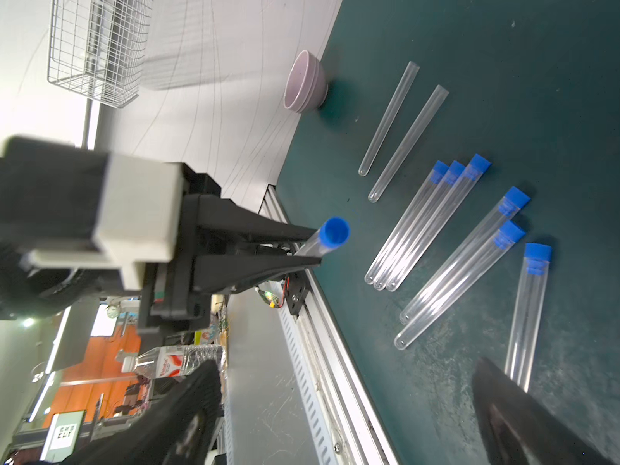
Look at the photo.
[INFO] d(the spot at (260, 164), the spot at (479, 294)) (m): 0.631
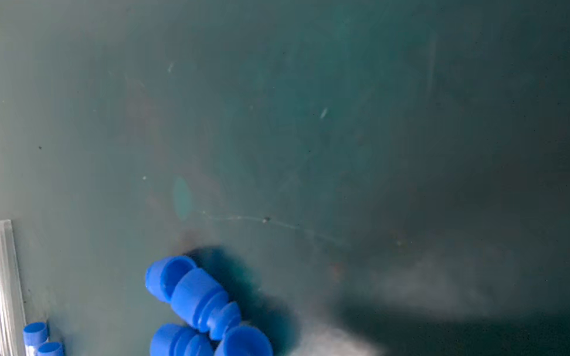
[INFO] d(the spot at (226, 112), the spot at (314, 236)) (m): 0.046
